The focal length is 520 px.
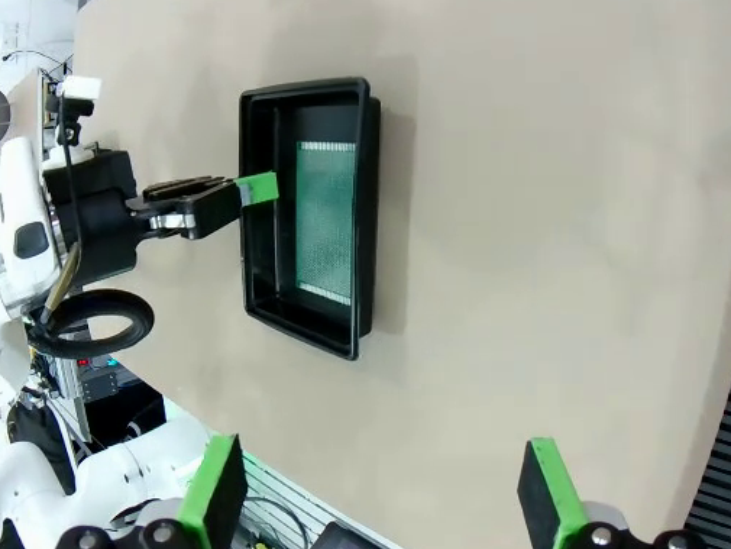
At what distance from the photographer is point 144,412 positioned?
8.782 feet

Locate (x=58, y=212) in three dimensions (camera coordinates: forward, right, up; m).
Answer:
(0.297, -0.200, 0.043)

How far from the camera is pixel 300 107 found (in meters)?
0.387

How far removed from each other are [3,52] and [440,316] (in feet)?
11.424

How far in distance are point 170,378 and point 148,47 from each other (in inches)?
16.73

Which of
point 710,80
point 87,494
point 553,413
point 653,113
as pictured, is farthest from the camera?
point 87,494

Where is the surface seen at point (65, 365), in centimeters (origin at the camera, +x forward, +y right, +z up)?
(167.7, -110.8, -32.1)

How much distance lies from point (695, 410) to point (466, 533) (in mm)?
202

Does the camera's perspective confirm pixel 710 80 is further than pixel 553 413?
No

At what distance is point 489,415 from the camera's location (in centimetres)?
32.7

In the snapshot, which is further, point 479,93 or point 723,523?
point 479,93

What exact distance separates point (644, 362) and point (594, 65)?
0.534 ft

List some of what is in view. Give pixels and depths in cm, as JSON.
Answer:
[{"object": "tan table", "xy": [563, 233], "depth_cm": 27.6}]

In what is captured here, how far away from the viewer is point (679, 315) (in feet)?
0.776

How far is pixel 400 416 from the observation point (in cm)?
38.1

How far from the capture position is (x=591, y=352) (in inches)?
10.79

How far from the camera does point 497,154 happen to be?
0.963 ft

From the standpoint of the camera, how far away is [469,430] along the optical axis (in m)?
0.340
